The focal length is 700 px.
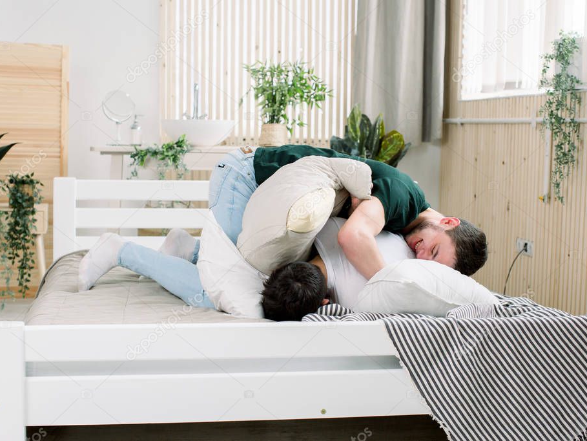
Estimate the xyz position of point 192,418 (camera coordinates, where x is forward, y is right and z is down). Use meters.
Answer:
(1.45, -0.21, 0.41)

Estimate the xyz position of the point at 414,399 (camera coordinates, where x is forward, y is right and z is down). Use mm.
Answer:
(1502, 261, 383)

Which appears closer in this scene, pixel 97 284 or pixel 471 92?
pixel 97 284

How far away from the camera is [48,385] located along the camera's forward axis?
4.60 ft

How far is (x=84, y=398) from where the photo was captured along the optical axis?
4.65 feet

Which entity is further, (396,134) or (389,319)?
(396,134)

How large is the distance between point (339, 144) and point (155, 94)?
3.90ft

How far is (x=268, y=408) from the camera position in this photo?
147 centimetres

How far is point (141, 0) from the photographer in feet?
13.9

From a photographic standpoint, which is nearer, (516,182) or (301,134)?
(516,182)

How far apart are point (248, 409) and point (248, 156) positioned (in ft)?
2.62

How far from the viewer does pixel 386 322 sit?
148 cm

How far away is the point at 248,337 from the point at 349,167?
0.52 meters

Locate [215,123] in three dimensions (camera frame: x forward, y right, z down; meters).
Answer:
(3.77, -0.42, -0.52)

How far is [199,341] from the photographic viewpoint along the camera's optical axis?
145 centimetres

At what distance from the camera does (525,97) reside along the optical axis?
3.31 meters

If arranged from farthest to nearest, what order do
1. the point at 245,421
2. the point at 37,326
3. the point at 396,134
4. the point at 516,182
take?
the point at 396,134 → the point at 516,182 → the point at 245,421 → the point at 37,326

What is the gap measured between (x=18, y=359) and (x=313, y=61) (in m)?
3.36

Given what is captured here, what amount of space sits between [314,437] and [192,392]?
397 millimetres

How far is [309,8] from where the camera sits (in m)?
4.41

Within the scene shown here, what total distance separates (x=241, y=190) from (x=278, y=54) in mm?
2652

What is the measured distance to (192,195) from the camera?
3060 mm

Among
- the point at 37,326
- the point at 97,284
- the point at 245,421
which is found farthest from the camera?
the point at 97,284
